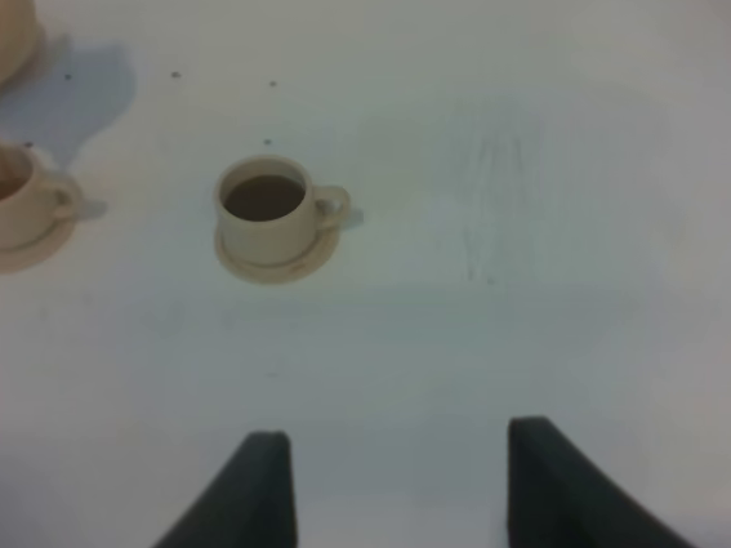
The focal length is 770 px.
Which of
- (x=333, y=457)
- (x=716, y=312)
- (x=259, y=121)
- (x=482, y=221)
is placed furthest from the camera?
(x=259, y=121)

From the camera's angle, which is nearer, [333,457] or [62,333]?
[333,457]

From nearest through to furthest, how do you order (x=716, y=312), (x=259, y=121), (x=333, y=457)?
(x=333, y=457)
(x=716, y=312)
(x=259, y=121)

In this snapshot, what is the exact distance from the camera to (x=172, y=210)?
498 mm

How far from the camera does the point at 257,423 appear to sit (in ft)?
1.328

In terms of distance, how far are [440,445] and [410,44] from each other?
327 millimetres

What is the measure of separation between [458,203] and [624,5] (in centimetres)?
24.6

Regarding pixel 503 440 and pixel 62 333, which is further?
pixel 62 333

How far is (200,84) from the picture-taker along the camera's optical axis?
1.880 feet

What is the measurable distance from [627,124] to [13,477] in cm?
42.9

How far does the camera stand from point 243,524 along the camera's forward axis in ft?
0.288

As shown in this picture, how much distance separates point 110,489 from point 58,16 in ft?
1.374

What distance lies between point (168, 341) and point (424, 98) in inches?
9.91

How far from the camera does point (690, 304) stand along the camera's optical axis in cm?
43.8

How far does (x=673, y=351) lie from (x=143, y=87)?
40.4 cm

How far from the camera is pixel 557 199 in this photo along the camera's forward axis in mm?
490

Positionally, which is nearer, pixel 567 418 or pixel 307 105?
pixel 567 418

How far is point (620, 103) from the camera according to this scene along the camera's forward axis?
0.541m

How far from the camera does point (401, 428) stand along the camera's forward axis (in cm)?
39.9

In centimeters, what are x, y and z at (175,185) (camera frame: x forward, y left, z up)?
(51.2, 12.5, 5.9)

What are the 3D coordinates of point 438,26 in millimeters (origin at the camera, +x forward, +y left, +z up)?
(604, -57, 192)

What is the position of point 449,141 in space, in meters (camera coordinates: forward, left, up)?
(0.526, -0.057, 0.090)

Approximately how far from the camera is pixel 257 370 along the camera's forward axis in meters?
0.424
